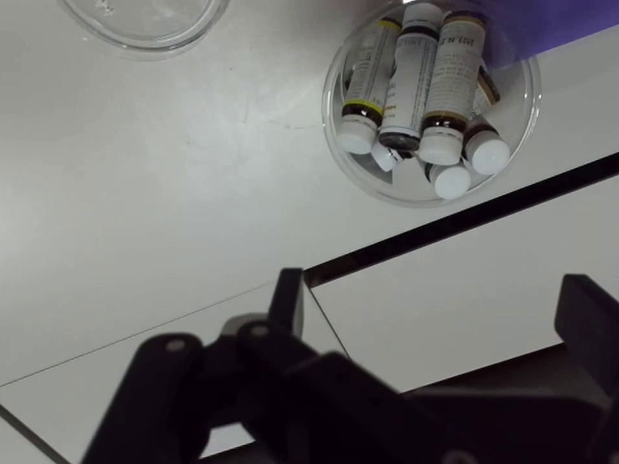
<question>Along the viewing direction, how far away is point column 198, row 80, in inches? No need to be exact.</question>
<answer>13</answer>
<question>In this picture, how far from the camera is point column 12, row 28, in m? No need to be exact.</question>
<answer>0.31</answer>
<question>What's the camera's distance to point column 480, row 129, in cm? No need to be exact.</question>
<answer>26</answer>
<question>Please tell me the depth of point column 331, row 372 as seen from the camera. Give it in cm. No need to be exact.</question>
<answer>9</answer>
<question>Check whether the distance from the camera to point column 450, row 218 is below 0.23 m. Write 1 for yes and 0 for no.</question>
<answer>0</answer>
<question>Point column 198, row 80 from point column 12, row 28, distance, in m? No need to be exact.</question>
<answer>0.12</answer>
